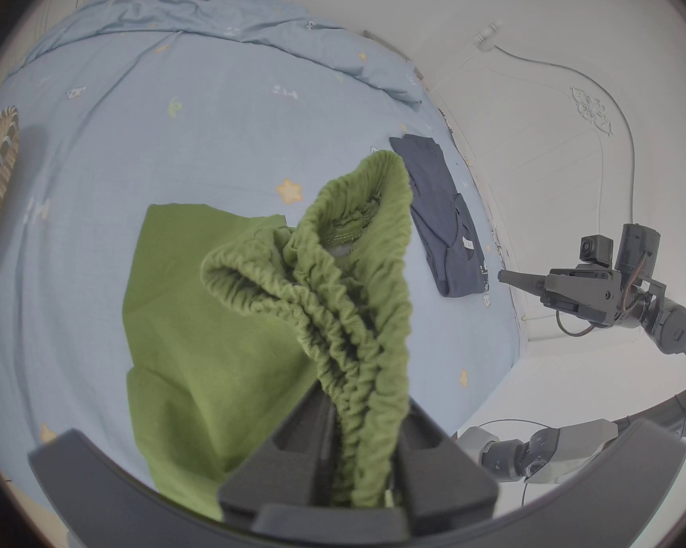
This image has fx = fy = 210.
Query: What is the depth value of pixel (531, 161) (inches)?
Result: 19.3
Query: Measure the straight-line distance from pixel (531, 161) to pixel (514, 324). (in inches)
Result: 22.8
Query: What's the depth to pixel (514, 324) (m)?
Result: 0.541
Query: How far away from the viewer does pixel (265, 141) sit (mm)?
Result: 258
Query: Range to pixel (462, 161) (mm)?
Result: 669
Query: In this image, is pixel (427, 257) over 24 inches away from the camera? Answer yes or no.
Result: no
